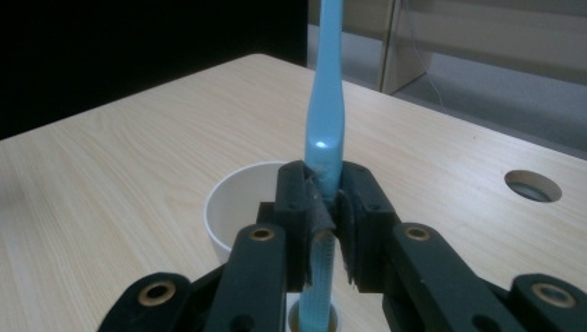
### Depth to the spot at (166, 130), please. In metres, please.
0.408 m.

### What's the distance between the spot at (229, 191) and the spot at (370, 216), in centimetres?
13.0 cm.

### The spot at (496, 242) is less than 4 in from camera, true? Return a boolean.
False

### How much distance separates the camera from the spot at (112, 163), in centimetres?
35.6 cm.

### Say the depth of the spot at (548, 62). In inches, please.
41.7 in.

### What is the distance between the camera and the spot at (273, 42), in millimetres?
783 mm.

